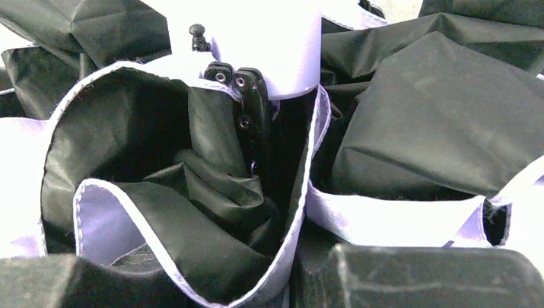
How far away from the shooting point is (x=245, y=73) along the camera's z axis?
9.0 cm

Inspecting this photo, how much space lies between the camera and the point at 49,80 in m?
0.14

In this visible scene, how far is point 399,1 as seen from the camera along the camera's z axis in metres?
0.33

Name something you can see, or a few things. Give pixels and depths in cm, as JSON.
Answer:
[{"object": "folded fabric", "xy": [192, 227], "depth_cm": 6.7}]

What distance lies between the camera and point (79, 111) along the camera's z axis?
0.267 feet

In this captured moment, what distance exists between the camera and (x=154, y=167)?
0.09 meters

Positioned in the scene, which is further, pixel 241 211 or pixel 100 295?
pixel 241 211

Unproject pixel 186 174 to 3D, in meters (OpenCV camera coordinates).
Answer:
(-0.023, 0.005, 0.087)

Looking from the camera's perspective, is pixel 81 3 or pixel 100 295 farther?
pixel 81 3

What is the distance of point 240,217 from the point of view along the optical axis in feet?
0.28

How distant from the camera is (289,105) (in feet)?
0.34

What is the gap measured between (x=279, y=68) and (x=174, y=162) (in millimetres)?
40

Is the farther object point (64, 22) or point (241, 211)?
point (64, 22)

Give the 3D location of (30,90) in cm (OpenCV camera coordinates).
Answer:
(-10.7, -2.8, 14.4)

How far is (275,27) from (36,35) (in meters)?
0.11

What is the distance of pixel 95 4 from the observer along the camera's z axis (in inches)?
4.96

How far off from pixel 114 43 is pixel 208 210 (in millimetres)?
86

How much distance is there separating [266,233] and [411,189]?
0.128ft
